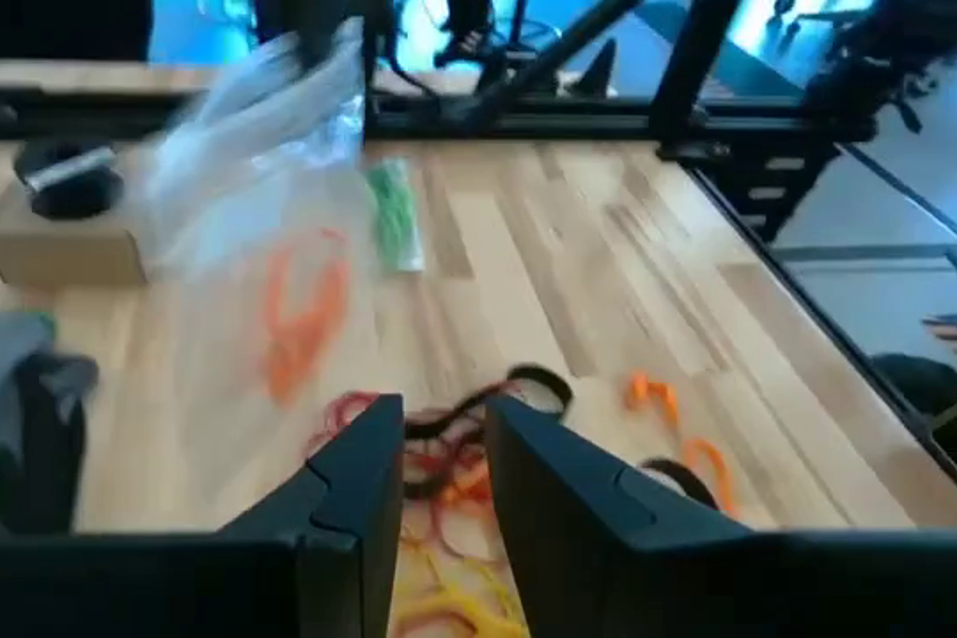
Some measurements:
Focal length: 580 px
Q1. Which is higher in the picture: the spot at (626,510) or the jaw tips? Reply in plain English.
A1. The jaw tips are higher in the picture.

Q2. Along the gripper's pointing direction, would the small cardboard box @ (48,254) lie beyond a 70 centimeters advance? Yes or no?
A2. No.

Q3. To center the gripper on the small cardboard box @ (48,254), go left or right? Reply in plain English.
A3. To reach the small cardboard box @ (48,254), the hand has to go left.

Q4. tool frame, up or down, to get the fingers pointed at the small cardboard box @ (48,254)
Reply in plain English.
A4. In the gripper's own frame, pointing straight at the small cardboard box @ (48,254) requires the gripper to move down.

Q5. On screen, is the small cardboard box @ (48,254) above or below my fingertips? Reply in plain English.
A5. The small cardboard box @ (48,254) appears above the fingertips in the picture.

